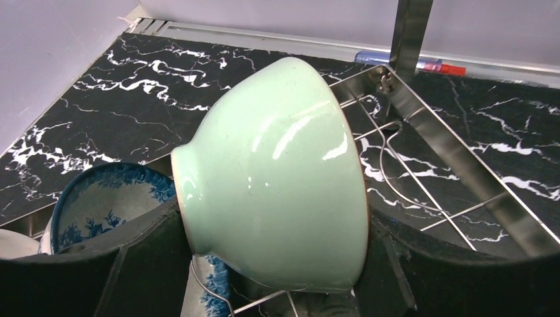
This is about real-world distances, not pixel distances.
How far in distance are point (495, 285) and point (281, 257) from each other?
0.195 ft

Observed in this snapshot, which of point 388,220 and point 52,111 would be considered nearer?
point 388,220

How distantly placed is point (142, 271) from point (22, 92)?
47.9cm

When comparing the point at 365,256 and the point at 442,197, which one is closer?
the point at 365,256

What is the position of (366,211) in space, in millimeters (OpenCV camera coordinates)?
(30, 17, 94)

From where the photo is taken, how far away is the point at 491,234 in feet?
0.704

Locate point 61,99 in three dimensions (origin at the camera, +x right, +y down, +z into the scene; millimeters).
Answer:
(-316, -92, 419)

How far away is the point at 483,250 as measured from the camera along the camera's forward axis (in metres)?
0.211

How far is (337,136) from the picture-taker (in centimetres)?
9.0

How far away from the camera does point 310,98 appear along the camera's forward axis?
9.4 centimetres

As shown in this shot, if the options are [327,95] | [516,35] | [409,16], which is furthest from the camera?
[516,35]

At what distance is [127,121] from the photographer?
1.197 feet

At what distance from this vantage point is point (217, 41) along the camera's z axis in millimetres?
437

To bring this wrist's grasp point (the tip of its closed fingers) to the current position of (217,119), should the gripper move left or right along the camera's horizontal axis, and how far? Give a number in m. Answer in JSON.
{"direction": "left", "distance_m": 0.019}

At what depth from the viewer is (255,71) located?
1.201ft

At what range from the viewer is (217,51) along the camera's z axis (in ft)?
1.330

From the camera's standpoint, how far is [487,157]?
0.247 m

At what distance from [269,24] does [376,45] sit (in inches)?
6.50

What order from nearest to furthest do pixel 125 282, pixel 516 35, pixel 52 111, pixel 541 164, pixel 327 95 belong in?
pixel 125 282
pixel 327 95
pixel 541 164
pixel 516 35
pixel 52 111

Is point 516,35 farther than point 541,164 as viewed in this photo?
Yes

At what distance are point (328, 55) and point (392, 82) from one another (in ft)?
0.497

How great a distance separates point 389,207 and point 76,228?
222 millimetres

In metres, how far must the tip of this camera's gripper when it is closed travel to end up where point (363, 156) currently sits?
0.152

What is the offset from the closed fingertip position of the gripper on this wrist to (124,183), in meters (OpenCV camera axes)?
(-0.093, -0.003, 0.031)

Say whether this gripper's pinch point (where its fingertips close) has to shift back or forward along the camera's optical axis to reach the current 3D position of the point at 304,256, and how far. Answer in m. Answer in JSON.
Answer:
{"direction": "back", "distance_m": 0.055}

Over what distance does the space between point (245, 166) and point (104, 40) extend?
1.699ft

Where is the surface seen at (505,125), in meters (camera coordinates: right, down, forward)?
(0.212, -0.033, 0.259)
